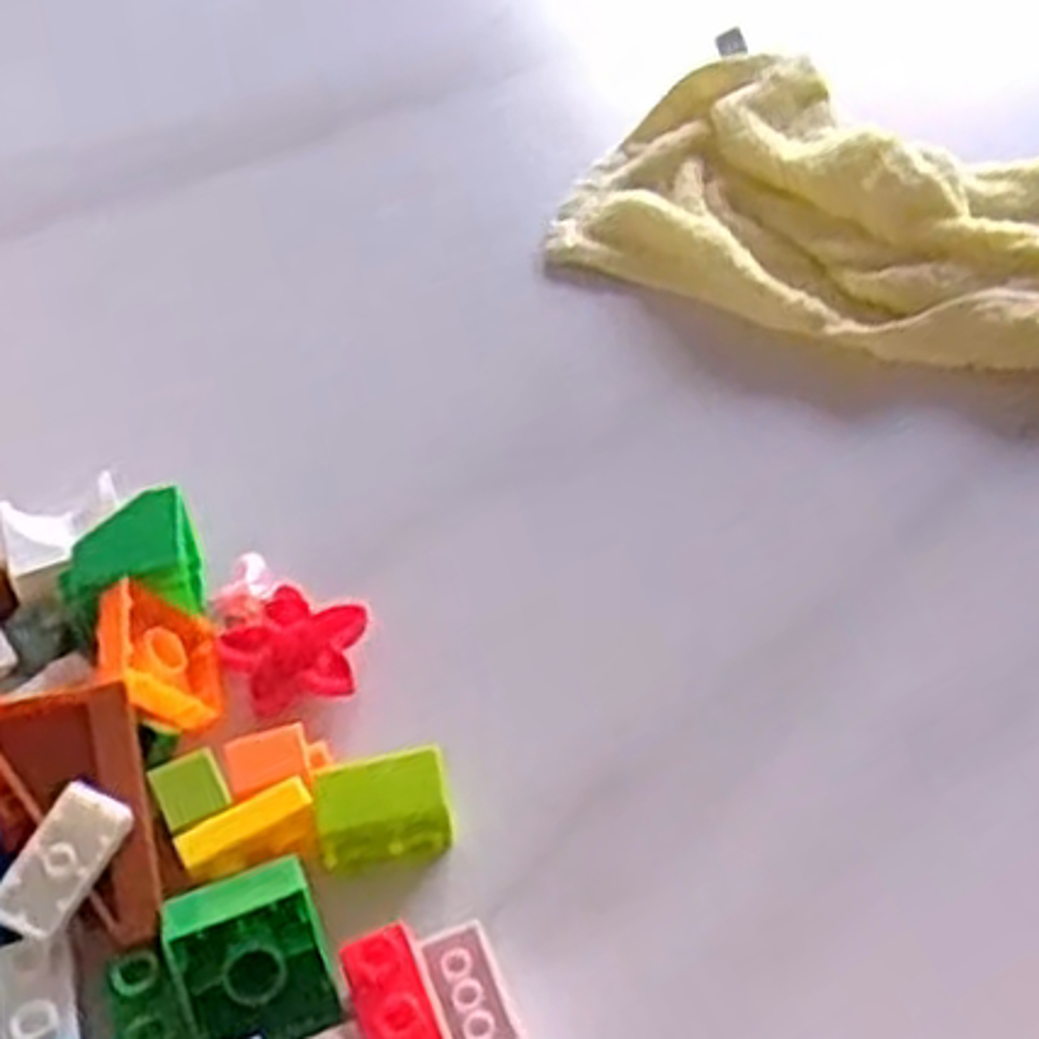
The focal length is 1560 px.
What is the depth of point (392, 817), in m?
0.377
